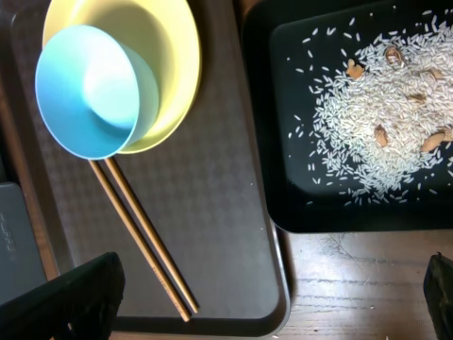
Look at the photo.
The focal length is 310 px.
Q1. Which way should the end effector shift to line up with the blue bowl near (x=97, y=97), left or right?
A1. left

Q2. Side of the yellow plate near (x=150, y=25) with respect to the end effector: left or right?
A2. left

Q3. Distance of the blue bowl from the lens? I need it in mm. Roughly is fine. Just the number.
A3. 328

Q4. Need the vertical delta between the gripper's pointing axis and the blue bowl in tool coordinates. I need it in mm. Roughly is fine. Just the number. Use signs: + is up.
A4. +5

Q5. From the fingertips, how far forward (along the gripper axis) is the yellow plate? I need it in mm. Roughly is fine. Just the number.
A5. 257

